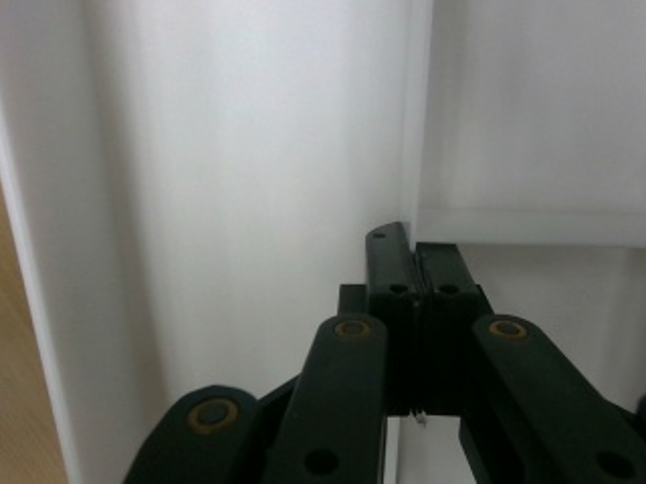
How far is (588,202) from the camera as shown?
0.16m

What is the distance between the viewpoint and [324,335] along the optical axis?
0.07 meters

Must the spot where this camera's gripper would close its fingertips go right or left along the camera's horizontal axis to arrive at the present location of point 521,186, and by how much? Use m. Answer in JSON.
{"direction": "right", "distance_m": 0.056}

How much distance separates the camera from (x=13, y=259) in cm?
18.9

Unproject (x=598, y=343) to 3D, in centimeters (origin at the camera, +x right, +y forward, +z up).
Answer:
(11.1, 16.8, -4.1)

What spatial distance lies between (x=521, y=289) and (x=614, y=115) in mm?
71

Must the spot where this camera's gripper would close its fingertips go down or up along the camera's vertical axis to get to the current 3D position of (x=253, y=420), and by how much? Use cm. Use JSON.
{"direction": "down", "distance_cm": 1.7}

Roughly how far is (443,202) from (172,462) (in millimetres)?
134

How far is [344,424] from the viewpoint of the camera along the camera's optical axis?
0.176 ft

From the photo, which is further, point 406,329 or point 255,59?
point 255,59

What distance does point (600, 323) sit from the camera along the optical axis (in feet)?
0.54

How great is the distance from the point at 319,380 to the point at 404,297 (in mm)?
26

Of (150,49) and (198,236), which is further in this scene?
(198,236)

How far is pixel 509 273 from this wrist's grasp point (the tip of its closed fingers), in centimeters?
7.5

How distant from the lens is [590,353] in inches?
6.66

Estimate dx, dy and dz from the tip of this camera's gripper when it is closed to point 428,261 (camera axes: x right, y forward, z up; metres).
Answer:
(0.005, -0.017, 0.002)

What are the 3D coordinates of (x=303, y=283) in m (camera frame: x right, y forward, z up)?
(-0.007, 0.181, -0.017)

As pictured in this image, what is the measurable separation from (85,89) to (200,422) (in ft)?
0.44

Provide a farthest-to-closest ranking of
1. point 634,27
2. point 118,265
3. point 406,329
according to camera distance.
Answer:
1. point 118,265
2. point 634,27
3. point 406,329

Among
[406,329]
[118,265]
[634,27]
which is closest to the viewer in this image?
[406,329]

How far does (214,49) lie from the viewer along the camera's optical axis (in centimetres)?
15.5

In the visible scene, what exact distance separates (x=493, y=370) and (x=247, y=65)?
13.4 centimetres

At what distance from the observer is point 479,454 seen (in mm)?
70

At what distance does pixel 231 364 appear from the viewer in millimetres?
194

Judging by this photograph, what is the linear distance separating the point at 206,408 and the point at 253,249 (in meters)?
0.12

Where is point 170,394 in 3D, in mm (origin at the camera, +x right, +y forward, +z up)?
(-67, 200, -67)

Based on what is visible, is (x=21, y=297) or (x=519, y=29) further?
(x=21, y=297)
